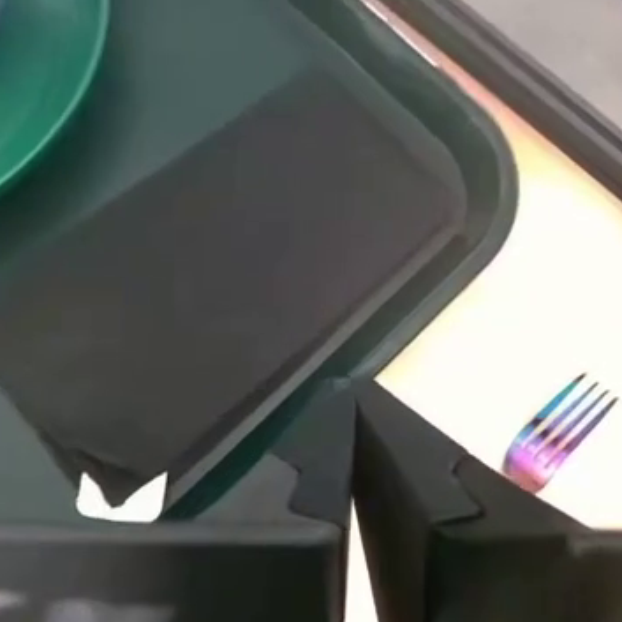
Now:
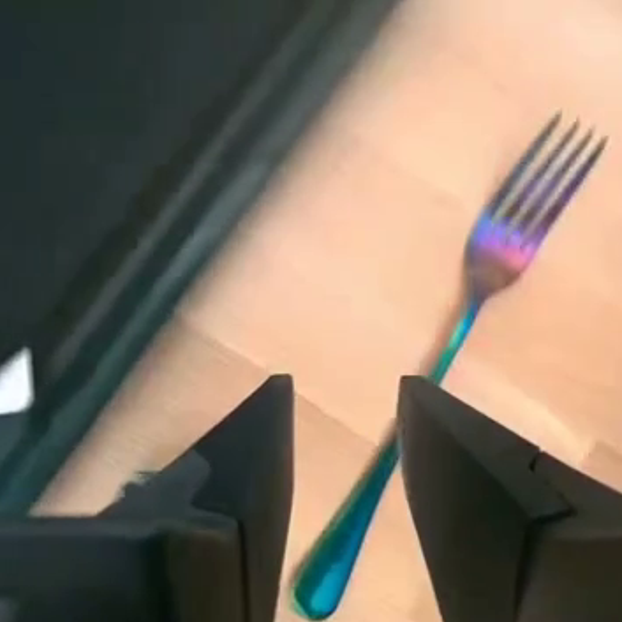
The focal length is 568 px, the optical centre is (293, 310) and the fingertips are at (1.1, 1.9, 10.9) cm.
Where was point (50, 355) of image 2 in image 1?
[176, 480]
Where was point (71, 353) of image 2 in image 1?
[189, 482]
